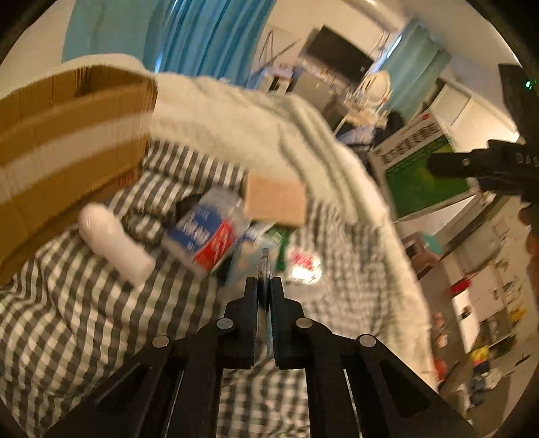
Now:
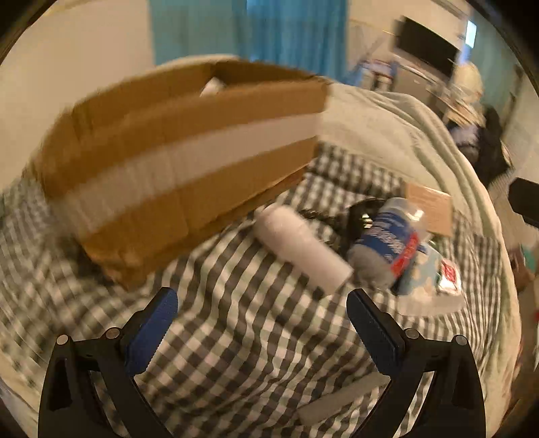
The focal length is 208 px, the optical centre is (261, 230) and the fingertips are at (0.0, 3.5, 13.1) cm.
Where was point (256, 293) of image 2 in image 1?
[78, 287]
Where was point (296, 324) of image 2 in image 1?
[111, 314]
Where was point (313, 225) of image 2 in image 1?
[143, 221]
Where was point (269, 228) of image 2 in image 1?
[83, 227]
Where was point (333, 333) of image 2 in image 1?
[143, 323]
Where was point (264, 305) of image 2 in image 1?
[86, 297]
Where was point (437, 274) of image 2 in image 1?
[276, 262]
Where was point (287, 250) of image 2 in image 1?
[97, 246]
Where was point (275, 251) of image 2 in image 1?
[91, 248]
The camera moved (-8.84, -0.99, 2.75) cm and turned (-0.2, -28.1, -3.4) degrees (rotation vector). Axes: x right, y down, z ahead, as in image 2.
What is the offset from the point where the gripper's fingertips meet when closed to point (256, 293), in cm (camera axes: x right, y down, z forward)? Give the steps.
Match in image 1: (78, 287)
Lens distortion: too large to triangulate
Estimated depth ~ 17.6 cm
Right of the camera ~ -0.4 cm
Down from the camera ~ 5.5 cm
From the fingertips = (right, down, depth) - fingertips = (-0.4, 5.5, 17.6) - (0.0, 3.5, 13.1) = (-0.4, 2.0, 4.5) cm
Is that point where the fingertips would close? no
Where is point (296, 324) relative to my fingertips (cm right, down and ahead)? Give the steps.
Match in image 1: (111, 314)
Lens distortion: too large to triangulate
Estimated depth ~ 16.5 cm
Right of the camera ~ 3.1 cm
Down from the camera ~ 8.1 cm
From the fingertips = (right, down, depth) - fingertips = (3.1, 8.1, 16.5) - (0.0, 3.5, 13.1) = (3.1, 4.6, 3.4) cm
Is that point where the fingertips would close? no
